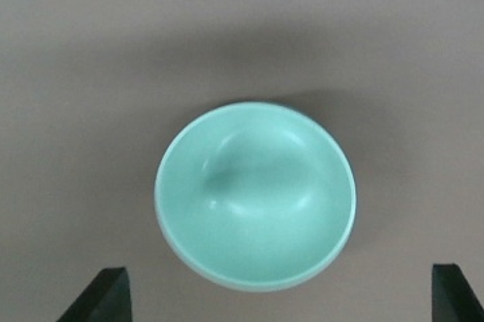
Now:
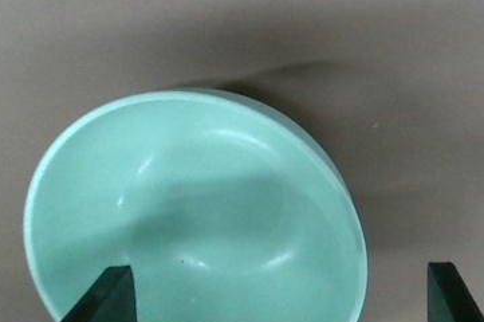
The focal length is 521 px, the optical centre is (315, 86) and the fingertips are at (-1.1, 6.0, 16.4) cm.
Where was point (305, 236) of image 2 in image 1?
[315, 189]
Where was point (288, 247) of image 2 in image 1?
[304, 196]
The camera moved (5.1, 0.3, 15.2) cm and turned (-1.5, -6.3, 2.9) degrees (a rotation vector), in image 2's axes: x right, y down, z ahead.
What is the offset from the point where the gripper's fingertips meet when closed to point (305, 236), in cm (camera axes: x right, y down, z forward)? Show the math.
In image 1: (315, 189)
Lens distortion: small
With the camera's turn undone = (315, 189) rotated by (1.5, 6.3, -2.9) degrees = (377, 174)
Shift in x = 377 − 305 = 72 px
Pixels from centre = 377 − 315 = 62 px
Depth = (focal length × move right − pixels from centre × move ahead) / shift = (521 × 5.1 − 62 × 15.2) / 72 = (2657.1 − 942.4) / 72 = 1714.7 / 72 = 23.8 cm
Right of the camera = (x − centre x) × depth / focal length = (305 − 315) × 23.8 / 521 = -0.5 cm
Down from the camera = (y − centre y) × depth / focal length = (236 − 86) × 23.8 / 521 = 6.9 cm
From the fingertips = (right, down, depth) − fingertips = (-0.5, 6.9, 23.8) − (-1.1, 6.0, 16.4) = (0.6, 0.9, 7.4) cm
Between the fingers? no
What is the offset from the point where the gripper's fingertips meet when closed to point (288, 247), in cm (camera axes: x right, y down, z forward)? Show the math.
In image 1: (304, 196)
Lens distortion: small
With the camera's turn undone = (304, 196) rotated by (1.5, 6.3, -2.9) degrees = (367, 181)
Shift in x = 367 − 288 = 79 px
Pixels from centre = 367 − 315 = 52 px
Depth = (focal length × move right − pixels from centre × move ahead) / shift = (521 × 5.1 − 52 × 15.2) / 79 = (2657.1 − 790.4) / 79 = 1866.7 / 79 = 23.6 cm
Right of the camera = (x − centre x) × depth / focal length = (288 − 315) × 23.6 / 521 = -1.2 cm
Down from the camera = (y − centre y) × depth / focal length = (247 − 86) × 23.6 / 521 = 7.3 cm
From the fingertips = (right, down, depth) − fingertips = (-1.2, 7.3, 23.6) − (-1.1, 6.0, 16.4) = (-0.1, 1.3, 7.2) cm
Between the fingers? no
